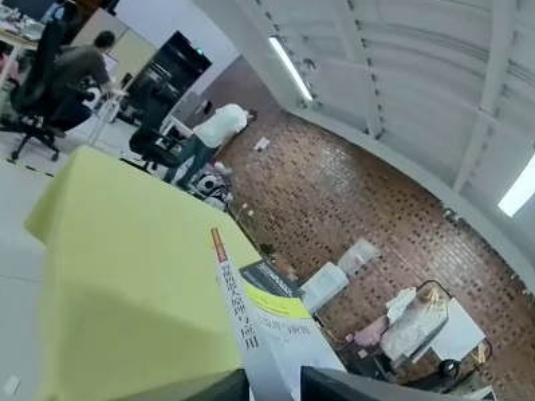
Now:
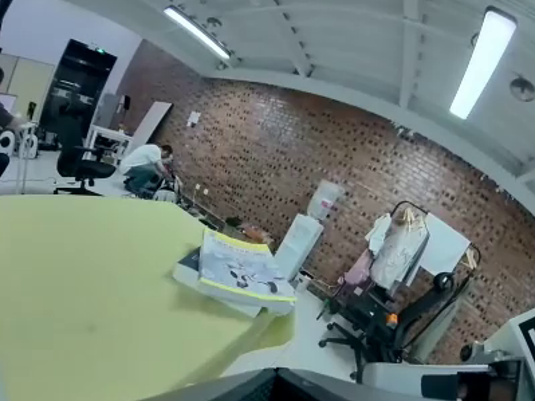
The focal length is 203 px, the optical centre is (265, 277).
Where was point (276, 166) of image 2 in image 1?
[322, 212]
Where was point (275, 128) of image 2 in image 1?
[332, 177]
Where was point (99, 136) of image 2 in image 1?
[174, 127]
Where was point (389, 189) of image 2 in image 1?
[421, 265]
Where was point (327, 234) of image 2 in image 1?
[350, 289]
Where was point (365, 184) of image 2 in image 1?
[400, 253]
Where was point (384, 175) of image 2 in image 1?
[420, 250]
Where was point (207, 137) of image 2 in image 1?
[268, 164]
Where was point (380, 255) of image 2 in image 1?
[395, 325]
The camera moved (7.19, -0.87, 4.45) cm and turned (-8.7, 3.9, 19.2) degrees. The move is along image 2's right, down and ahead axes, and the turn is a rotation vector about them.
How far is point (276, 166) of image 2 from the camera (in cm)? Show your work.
Same point in image 1: (322, 212)
Lens distortion: too large to triangulate
Depth by eye ≈ 278.1 cm
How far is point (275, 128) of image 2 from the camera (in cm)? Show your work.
Same point in image 1: (332, 177)
Lens distortion: too large to triangulate
Depth by eye ≈ 270.9 cm
